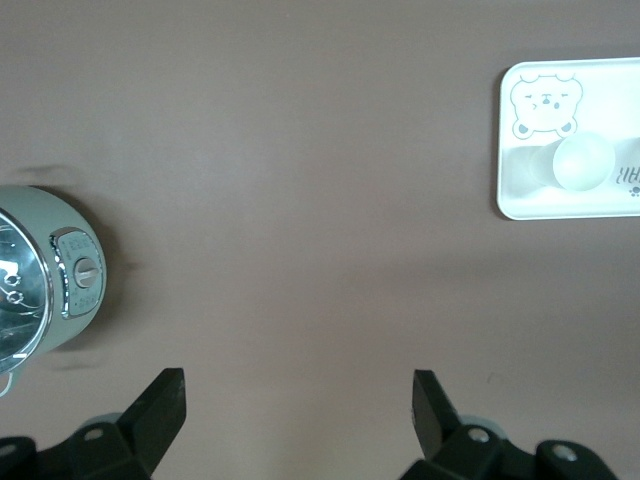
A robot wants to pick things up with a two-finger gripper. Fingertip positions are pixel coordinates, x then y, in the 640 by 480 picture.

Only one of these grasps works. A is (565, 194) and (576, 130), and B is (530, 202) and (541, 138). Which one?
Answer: A

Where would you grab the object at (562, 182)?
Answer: [[568, 196], [569, 128]]

